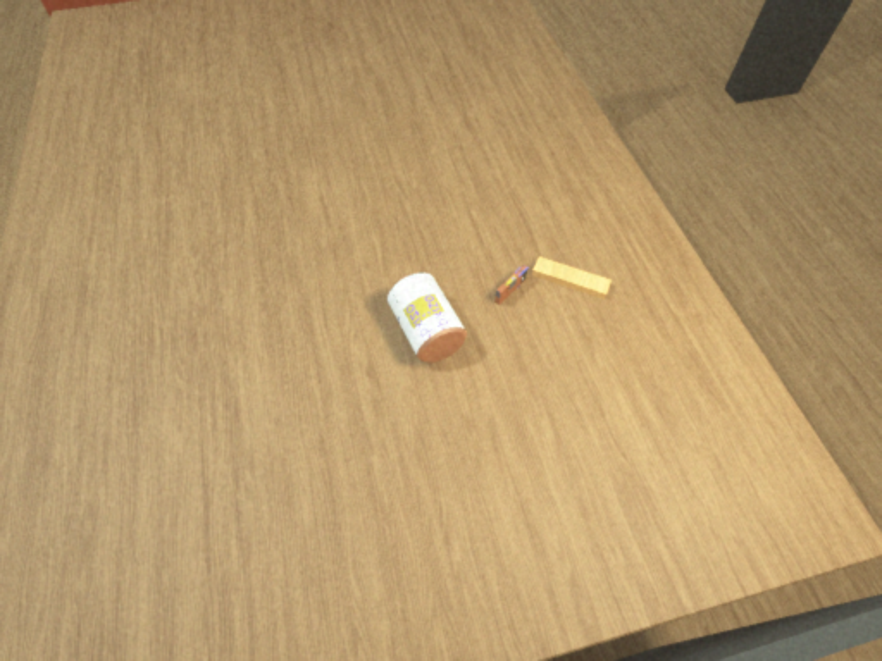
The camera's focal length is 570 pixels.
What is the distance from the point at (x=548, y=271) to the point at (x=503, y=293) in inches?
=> 3.4 inches
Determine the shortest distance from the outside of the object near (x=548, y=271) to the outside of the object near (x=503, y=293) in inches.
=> 0.6 inches
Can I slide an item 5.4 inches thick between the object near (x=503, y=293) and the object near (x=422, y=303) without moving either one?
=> nope
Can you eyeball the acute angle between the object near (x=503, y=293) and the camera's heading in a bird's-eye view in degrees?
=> 42°
